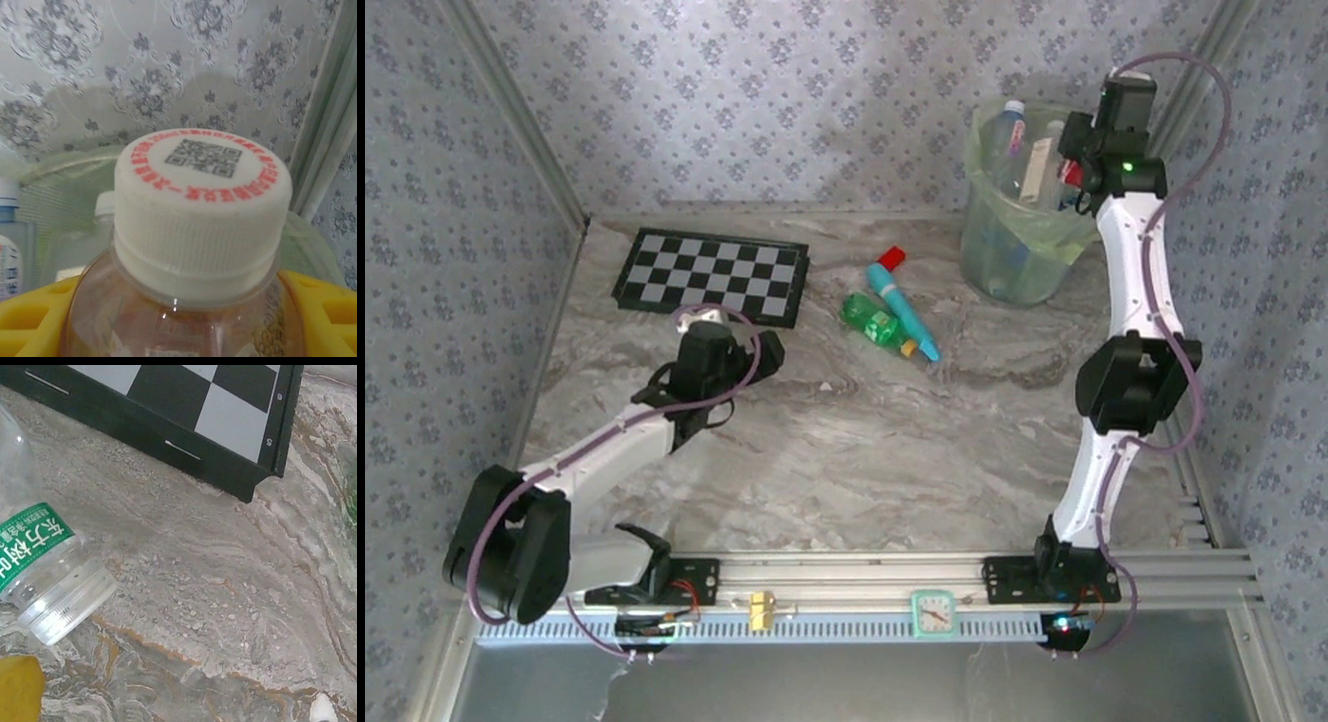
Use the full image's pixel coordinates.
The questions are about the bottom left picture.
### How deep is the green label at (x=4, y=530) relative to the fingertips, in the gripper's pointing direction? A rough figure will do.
~2 inches

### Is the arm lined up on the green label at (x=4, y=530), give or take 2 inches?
No

